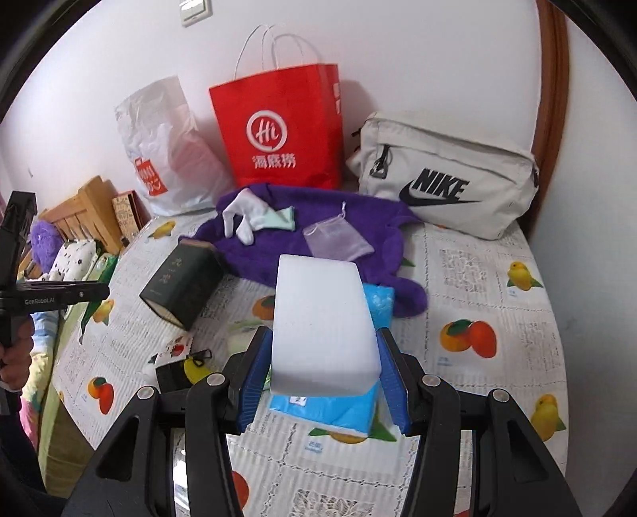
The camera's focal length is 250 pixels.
Listing them left to right as the camera sees them, which should I name first, the Nike pouch at <469, 182> or the blue tissue pack at <348, 415>?
Answer:
The blue tissue pack
Which would be the incorrect pick if the instruction was 'take the one on the right in this view', the white sponge block at <323, 341> or the Nike pouch at <469, 182>?
Answer:
The white sponge block
A helper must lay a rope straight from the camera to one object. Which requires the longest rope, the blue tissue pack at <348, 415> or the white sponge block at <323, 341>?
Answer:
The blue tissue pack
With pixel rows counted downward from the top edge, which has the larger row number, the white sponge block at <323, 341> or the Nike pouch at <469, 182>?
Answer:
The white sponge block
